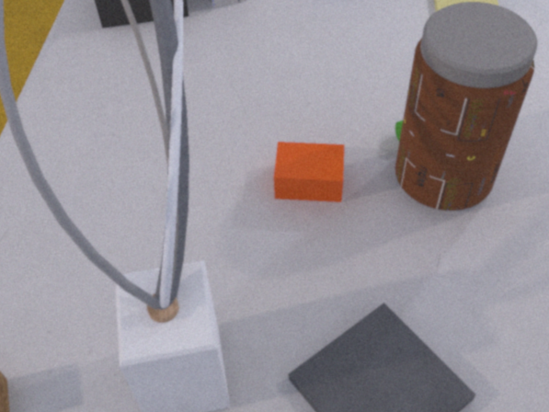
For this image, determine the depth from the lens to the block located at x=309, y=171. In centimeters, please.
~50.2 cm

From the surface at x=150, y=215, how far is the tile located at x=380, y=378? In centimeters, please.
~21.2 cm

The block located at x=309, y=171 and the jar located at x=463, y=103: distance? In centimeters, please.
~13.1 cm

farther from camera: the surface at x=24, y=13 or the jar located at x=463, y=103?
The surface at x=24, y=13

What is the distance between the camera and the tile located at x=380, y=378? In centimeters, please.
~41.8 cm

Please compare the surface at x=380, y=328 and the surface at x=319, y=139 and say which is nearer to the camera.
The surface at x=380, y=328

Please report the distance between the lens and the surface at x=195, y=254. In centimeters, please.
~49.0 cm

